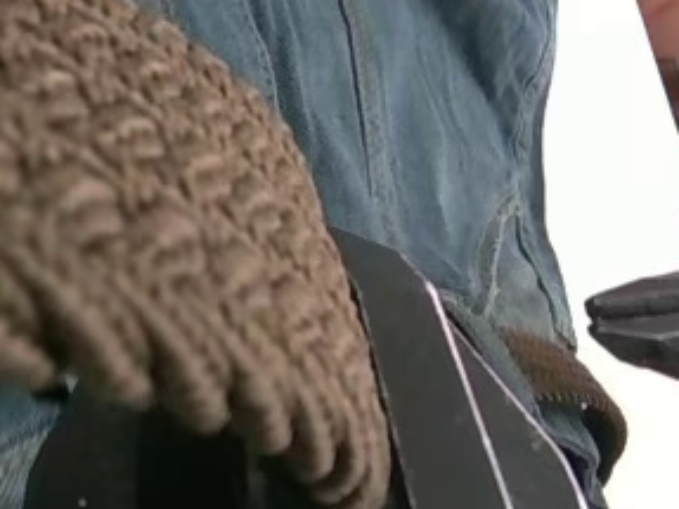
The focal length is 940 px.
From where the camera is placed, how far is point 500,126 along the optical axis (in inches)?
15.89

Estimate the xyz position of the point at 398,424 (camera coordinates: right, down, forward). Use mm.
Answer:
(4, 12, 65)

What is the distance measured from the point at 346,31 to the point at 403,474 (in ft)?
0.876

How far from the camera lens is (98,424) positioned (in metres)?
0.067

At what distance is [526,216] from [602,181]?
0.394 feet

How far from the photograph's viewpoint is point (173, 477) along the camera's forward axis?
0.064 m

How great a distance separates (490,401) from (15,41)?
42 mm

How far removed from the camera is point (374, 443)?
0.204 feet

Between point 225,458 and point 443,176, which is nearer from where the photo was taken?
point 225,458

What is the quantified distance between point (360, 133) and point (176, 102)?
238 mm

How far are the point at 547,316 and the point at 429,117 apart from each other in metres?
0.099

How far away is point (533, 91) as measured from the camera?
0.440 m

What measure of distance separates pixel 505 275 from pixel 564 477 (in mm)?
301

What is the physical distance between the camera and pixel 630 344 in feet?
1.034

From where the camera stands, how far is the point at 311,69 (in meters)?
0.286

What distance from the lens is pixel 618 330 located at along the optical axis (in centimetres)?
31.4

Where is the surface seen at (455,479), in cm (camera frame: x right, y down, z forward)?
(0.7, 1.5, 6.3)

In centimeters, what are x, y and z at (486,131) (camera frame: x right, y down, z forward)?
(5.8, -5.0, 38.9)

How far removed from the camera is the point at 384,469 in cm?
6.3
